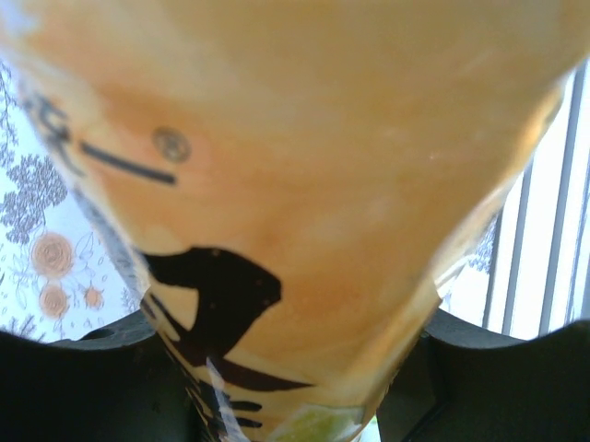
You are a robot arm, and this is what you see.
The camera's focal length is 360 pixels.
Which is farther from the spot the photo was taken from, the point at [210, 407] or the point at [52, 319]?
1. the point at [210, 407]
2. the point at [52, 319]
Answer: 2
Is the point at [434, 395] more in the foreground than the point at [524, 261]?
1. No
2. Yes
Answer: 2
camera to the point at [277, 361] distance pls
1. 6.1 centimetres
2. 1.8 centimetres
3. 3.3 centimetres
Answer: 1
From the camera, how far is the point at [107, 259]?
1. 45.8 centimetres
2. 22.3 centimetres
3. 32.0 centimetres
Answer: 3
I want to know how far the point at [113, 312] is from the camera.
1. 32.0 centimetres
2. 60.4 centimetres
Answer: 1
